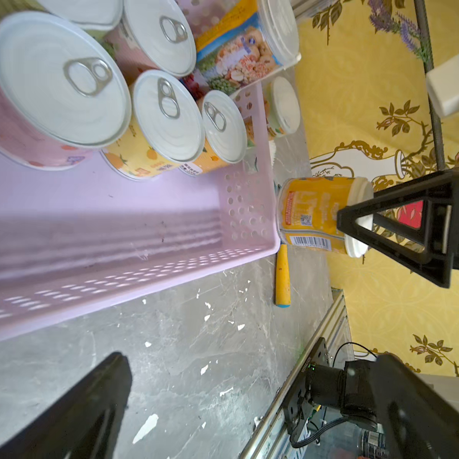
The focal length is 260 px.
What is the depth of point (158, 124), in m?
0.21
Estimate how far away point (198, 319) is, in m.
0.30
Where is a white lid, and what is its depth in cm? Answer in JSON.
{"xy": [47, 56], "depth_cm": 15.1}
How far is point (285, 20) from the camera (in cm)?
24.1
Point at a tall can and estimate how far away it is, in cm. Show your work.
Location: (162, 142)
Edge pixels: (131, 118), (202, 150)
Size in pixels = sqrt((202 - 131)**2 + (150 - 118)**2) = 78 px
True size ~ 6.8 cm
Depth = focal length * true size / size in pixels = 260 * 6.8 / 78 = 22.7 cm
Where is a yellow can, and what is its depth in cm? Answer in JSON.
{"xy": [312, 199], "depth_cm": 22.1}
